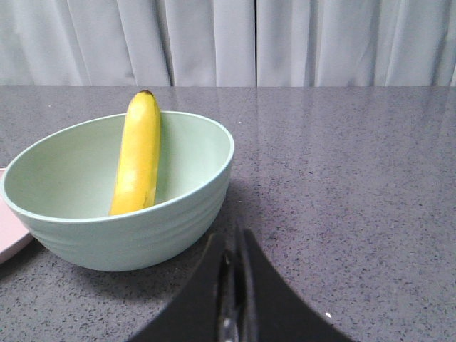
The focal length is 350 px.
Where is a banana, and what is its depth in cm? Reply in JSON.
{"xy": [135, 187], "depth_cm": 34.3}
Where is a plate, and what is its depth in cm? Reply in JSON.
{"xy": [11, 231], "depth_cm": 37.6}
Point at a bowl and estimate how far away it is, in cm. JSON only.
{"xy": [58, 185], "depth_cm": 35.8}
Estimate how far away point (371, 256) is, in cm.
32.6
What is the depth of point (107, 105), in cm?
72.0
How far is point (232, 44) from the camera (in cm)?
74.4
